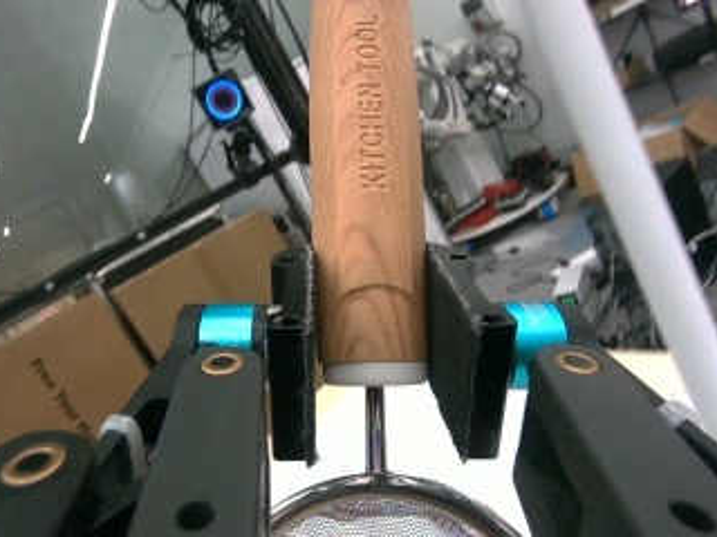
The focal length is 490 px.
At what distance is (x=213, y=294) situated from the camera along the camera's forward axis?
6.884 feet

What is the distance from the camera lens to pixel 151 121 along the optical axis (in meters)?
2.643

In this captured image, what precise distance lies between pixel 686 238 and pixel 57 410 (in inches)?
87.49

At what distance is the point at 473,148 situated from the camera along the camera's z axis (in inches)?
118.75

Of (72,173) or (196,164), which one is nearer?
(72,173)

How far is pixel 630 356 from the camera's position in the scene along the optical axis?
49.7 cm

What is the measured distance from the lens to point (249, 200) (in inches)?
93.67

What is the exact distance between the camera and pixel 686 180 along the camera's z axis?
5.193 ft

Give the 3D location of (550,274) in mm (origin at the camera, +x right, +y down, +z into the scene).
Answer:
(837, 25, 2221)

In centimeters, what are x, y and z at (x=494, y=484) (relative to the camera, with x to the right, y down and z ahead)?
(11.1, 18.0, 41.3)

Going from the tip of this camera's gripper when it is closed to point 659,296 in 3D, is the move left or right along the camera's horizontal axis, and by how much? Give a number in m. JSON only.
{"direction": "right", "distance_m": 0.130}

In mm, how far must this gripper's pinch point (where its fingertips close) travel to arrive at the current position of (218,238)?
2124

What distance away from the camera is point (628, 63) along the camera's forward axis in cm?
276.1

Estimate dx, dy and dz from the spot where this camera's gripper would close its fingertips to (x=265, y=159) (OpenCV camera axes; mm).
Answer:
(-279, -330, 1321)

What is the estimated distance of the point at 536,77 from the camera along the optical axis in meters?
3.127

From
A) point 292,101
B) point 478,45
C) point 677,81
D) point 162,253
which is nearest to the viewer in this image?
point 292,101

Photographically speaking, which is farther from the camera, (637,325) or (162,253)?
(162,253)

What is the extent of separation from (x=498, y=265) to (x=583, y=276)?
2.443 ft

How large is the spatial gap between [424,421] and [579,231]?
2222 mm

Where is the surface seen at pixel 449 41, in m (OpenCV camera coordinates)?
(0.587, -1.494, 3.245)

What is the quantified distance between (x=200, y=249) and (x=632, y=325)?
1666 millimetres

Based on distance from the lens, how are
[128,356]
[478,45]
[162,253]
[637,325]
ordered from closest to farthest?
[637,325] → [128,356] → [162,253] → [478,45]

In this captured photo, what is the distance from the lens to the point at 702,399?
0.746 ft

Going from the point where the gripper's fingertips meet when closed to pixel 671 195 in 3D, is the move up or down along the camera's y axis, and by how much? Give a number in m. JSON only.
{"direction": "up", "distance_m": 0.231}

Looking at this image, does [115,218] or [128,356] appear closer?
[128,356]

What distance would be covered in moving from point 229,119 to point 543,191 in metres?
2.143

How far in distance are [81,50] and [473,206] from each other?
2358 mm
